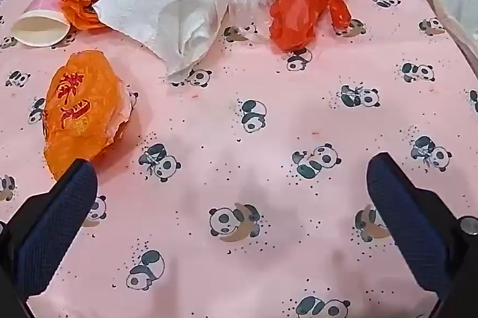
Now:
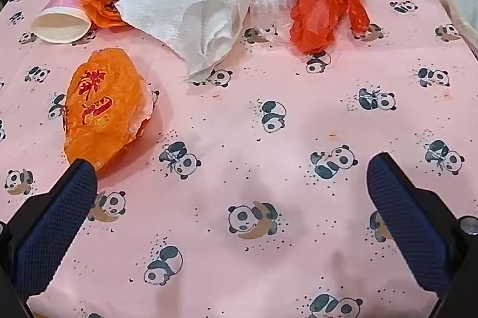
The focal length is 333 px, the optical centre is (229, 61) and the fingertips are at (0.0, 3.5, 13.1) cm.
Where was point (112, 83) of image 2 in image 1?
[90, 86]
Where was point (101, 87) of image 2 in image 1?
[80, 90]
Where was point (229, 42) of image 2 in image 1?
[207, 41]
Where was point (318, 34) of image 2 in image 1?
[298, 31]
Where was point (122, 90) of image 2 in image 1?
[100, 93]
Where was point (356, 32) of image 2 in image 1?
[337, 28]
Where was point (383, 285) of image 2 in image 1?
[371, 286]
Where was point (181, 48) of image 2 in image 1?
[159, 49]
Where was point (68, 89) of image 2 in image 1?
[48, 93]
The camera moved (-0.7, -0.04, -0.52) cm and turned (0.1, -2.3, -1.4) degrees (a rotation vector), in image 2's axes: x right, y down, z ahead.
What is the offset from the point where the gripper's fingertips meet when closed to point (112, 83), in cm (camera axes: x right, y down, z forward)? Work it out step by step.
In image 1: (90, 86)
Lens distortion: small
Corrected for the turn = (90, 86) rotated by (-0.1, 2.3, 1.4) degrees = (105, 83)
Disparity in x = 105 - 112 = -7 px, too small to triangulate
Estimated depth ≈ 28.7 cm
Right of the camera ≈ -10.6 cm
Down from the camera ≈ 2.0 cm
From the fingertips = (right, down, depth) - fingertips = (-10.6, 2.0, 28.7) - (0.0, 3.5, 13.1) = (-10.6, -1.5, 15.6) cm
Between the fingers? no
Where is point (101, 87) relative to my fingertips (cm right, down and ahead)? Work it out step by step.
In image 1: (80, 90)
Lens distortion: too large to triangulate
Estimated depth ≈ 29.1 cm
Right of the camera ≈ -11.8 cm
Down from the camera ≈ 2.4 cm
From the fingertips = (right, down, depth) - fingertips = (-11.8, 2.4, 29.1) - (0.0, 3.5, 13.1) = (-11.8, -1.1, 16.0) cm
Between the fingers? no
